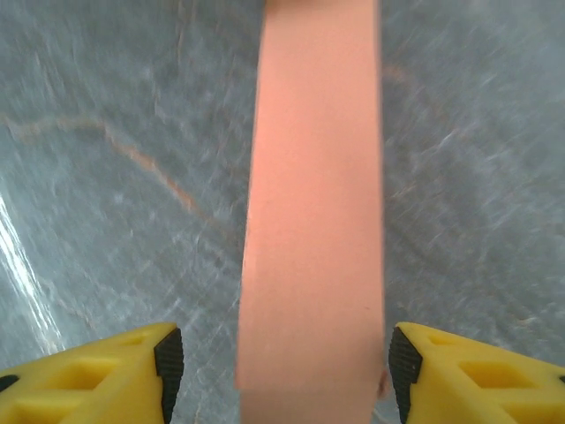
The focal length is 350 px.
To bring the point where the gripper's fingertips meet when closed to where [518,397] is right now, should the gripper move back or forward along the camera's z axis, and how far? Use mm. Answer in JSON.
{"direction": "back", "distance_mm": 36}

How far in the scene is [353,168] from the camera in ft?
0.376

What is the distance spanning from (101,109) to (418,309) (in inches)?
9.11

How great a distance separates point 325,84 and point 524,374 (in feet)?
0.320

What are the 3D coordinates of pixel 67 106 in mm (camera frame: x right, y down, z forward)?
(-128, -60, 199)

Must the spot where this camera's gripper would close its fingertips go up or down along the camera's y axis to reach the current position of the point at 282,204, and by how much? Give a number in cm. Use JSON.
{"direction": "up", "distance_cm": 3.7}

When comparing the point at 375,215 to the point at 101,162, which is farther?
the point at 101,162

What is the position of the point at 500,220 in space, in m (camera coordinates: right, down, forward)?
(0.152, 0.008, 0.243)

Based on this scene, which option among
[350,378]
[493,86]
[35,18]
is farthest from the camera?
[493,86]

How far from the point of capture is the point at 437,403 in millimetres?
67

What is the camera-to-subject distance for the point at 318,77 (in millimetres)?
119

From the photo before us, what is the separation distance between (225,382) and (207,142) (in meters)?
0.140

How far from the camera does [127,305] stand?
0.189 metres

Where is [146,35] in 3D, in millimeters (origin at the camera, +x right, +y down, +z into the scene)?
(-88, -109, 215)

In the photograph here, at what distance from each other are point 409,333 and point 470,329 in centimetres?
17.6

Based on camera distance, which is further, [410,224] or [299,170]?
[410,224]

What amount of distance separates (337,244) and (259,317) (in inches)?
1.33

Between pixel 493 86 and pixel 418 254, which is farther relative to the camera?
pixel 493 86

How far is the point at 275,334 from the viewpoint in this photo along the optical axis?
0.356ft

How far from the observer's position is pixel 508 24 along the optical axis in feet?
0.897

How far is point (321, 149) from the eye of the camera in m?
0.116

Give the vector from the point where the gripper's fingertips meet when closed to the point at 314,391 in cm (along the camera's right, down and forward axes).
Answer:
(0.9, 2.2, 1.4)

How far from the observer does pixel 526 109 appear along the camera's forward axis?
26.3 cm

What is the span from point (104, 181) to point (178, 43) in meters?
0.099

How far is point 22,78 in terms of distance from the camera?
197 millimetres

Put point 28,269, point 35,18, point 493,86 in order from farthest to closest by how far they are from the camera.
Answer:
point 493,86 > point 35,18 > point 28,269

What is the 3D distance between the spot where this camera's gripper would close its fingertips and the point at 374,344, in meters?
0.032
